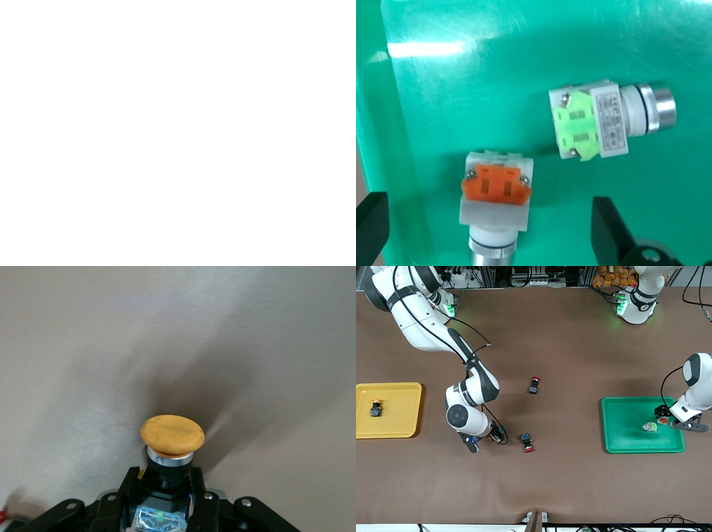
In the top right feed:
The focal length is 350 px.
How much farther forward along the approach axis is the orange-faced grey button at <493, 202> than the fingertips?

2 centimeters.

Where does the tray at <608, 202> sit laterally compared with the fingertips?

Right 5 centimeters.

